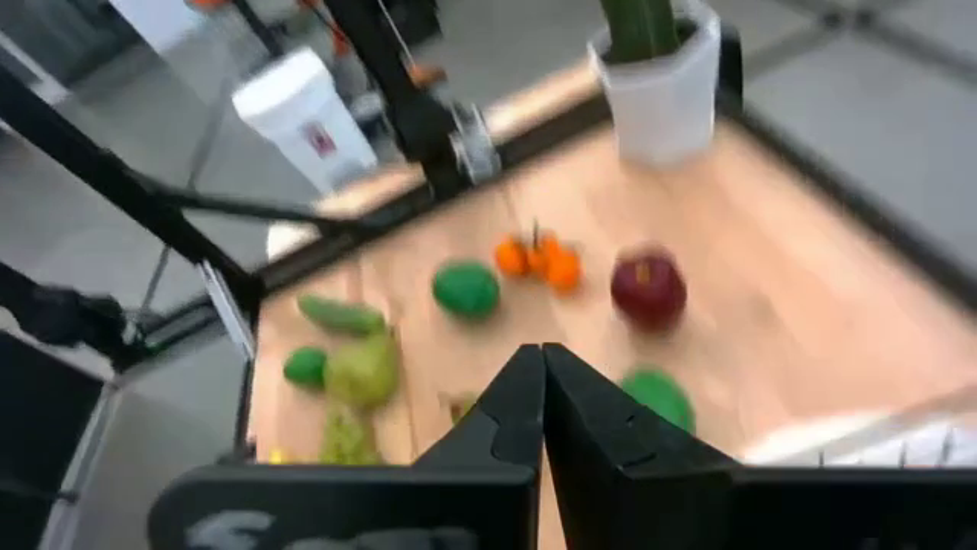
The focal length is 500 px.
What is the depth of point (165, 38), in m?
4.764
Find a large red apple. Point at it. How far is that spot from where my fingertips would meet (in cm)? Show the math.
Where the fingertips would meet: pixel (538, 362), depth ~ 10.9 cm
Large red apple: pixel (646, 281), depth ~ 43.6 cm
Ahead = object depth - fingertip depth = 43.6 - 10.9 = 32.7 cm
Right of the fingertips ~ 12.7 cm
Down from the fingertips ~ -1.5 cm
Straight-line distance = sqrt(ahead**2 + right**2 + down**2) = sqrt(32.7**2 + 12.7**2 + (-1.5)**2) = 35.1 cm
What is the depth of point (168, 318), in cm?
83.0
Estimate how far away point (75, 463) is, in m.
2.009
